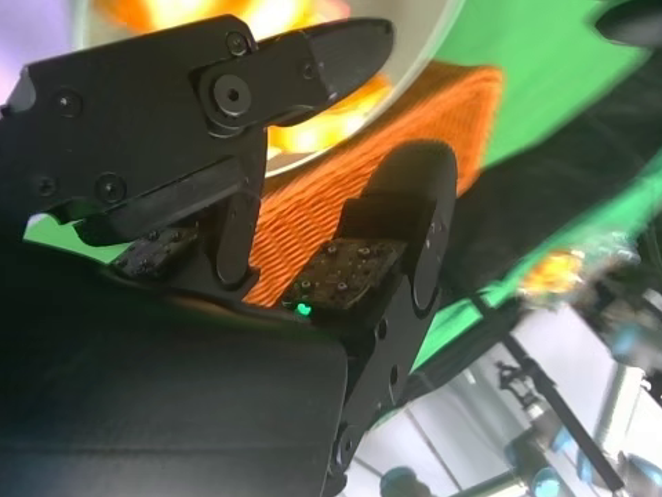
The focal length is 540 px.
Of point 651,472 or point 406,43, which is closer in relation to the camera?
point 406,43

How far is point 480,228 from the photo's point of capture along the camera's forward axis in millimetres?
1013

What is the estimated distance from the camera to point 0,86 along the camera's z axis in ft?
0.894

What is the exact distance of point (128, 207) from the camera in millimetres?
74

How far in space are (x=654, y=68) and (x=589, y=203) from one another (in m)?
0.360

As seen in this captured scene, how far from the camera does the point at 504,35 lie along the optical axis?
51.7 centimetres

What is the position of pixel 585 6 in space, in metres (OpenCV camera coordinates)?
(0.282, -0.268, 0.565)

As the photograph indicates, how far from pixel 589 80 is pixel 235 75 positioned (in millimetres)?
782

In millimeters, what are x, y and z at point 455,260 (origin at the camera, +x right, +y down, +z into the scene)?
(234, 21, 998)

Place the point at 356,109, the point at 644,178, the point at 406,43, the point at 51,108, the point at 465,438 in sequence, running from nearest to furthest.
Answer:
the point at 51,108 → the point at 356,109 → the point at 406,43 → the point at 644,178 → the point at 465,438

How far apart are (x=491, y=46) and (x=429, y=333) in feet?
2.072

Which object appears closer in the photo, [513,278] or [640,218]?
[513,278]

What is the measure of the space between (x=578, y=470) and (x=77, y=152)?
187.0 centimetres

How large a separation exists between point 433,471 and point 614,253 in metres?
1.201

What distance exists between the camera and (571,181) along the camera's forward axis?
1.024 m

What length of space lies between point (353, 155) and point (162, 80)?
0.950 feet

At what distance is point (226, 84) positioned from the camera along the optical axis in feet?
0.251

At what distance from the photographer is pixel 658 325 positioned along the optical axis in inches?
48.25

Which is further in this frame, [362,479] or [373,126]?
[362,479]

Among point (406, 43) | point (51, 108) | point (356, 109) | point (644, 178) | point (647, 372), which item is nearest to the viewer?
point (51, 108)

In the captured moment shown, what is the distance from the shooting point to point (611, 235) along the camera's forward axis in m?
1.043

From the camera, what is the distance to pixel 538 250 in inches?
39.49

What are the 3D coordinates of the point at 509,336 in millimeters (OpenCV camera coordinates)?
(307, 150, 917)
